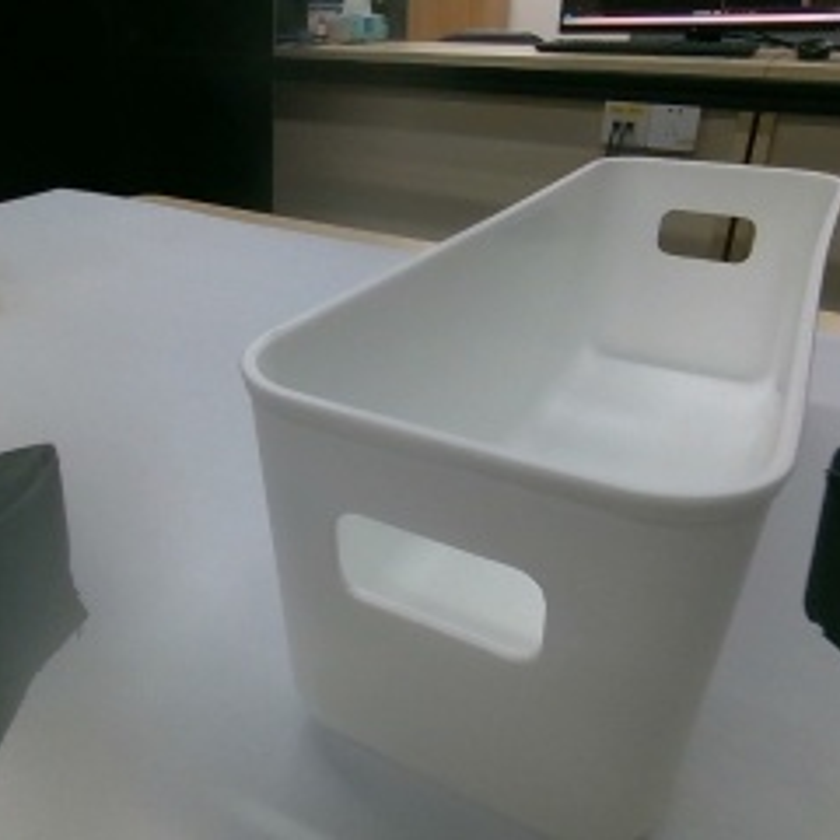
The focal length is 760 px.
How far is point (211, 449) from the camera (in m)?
0.305
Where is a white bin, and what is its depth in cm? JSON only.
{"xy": [530, 411], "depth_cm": 31.5}
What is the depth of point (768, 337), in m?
0.338
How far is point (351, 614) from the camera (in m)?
0.155
